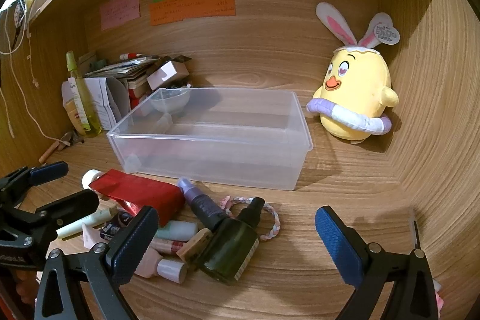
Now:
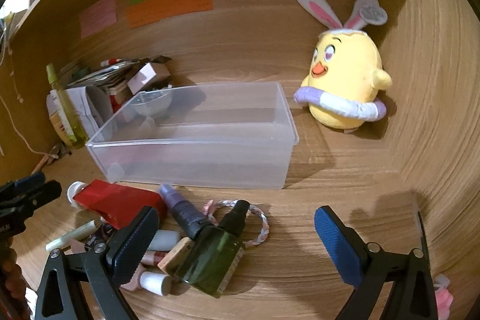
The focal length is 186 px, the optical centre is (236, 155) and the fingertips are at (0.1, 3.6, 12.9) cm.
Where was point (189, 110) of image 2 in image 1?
[205, 110]
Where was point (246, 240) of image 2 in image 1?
[259, 234]
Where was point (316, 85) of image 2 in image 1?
[328, 97]
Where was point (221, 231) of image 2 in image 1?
[240, 223]
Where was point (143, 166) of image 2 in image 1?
[159, 160]
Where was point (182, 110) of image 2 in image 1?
[199, 110]
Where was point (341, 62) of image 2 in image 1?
[353, 78]
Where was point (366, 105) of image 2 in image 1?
[373, 119]
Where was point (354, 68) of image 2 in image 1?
[365, 85]
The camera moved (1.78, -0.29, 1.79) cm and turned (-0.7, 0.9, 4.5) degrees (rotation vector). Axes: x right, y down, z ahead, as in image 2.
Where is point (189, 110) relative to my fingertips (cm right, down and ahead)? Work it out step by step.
In image 1: (205, 110)
Lens distortion: too large to triangulate
Estimated depth: about 32.5 cm
Right of the camera: about -8.5 cm
Down from the camera: about -8.3 cm
Offset = (right, down, depth) - fingertips = (-8.5, -8.3, 32.5) - (0.1, 3.6, 12.9) = (-8.6, -11.9, 19.6) cm
Is that point where the fingertips would close? no
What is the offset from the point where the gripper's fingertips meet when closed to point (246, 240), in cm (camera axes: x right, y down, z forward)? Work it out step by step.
In image 1: (259, 234)
Lens distortion: too large to triangulate
Estimated depth: about 17.0 cm
Right of the camera: about 1.0 cm
Down from the camera: about 8.4 cm
Offset = (right, down, depth) - fingertips = (1.0, 8.4, 17.0) - (0.1, 3.6, 12.9) = (0.9, 4.8, 4.1) cm
Is that point where the fingertips would close? no
